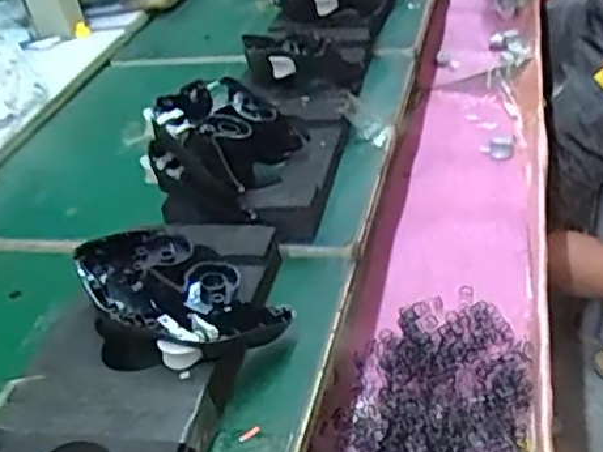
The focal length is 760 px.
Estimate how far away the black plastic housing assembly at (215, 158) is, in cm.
62.9
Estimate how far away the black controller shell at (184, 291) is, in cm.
50.6
